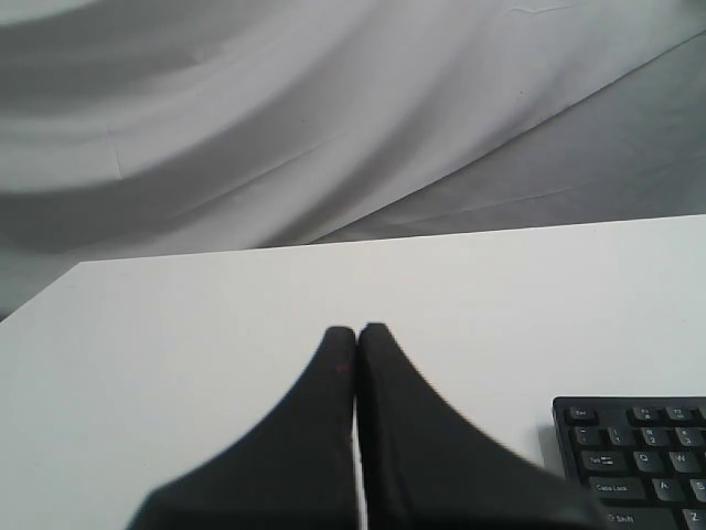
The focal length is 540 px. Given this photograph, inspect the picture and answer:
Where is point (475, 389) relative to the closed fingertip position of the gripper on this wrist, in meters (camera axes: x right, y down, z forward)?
(0.091, 0.078, 0.284)

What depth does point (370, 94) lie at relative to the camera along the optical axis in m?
1.055

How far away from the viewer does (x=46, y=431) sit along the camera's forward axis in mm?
434

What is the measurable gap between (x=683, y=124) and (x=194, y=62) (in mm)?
935

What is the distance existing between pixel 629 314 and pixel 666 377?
3.08 inches

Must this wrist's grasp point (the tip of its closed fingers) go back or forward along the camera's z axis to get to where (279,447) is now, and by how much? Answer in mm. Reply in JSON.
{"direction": "back", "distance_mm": 50}

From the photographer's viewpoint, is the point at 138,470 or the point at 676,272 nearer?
the point at 138,470

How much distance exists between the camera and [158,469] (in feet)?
1.251

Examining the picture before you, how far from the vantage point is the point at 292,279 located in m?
0.598

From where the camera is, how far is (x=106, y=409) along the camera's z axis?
0.450 meters

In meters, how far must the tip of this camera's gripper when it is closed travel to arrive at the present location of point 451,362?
0.333

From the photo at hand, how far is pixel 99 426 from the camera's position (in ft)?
1.414

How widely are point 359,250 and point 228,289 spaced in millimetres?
155

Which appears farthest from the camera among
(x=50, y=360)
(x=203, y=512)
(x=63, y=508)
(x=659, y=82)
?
(x=659, y=82)

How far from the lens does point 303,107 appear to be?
1068 millimetres

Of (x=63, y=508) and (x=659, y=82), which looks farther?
(x=659, y=82)

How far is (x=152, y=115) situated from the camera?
107.1 centimetres

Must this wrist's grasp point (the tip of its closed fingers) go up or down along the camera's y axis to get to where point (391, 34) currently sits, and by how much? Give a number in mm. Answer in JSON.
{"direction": "up", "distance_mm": 411}

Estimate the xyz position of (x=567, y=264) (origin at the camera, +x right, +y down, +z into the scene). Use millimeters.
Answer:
(215, 24, 543)

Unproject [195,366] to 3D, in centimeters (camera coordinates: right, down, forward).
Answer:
(-13.9, 11.2, 48.7)

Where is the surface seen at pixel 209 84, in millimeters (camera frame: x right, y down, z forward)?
(-274, -301, 1054)

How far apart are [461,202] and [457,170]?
0.242 feet

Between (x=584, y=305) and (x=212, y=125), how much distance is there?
815mm

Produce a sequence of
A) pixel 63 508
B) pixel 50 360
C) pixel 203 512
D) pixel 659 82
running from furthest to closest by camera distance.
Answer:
pixel 659 82 → pixel 50 360 → pixel 63 508 → pixel 203 512

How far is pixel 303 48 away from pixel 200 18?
193mm

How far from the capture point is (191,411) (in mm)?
433
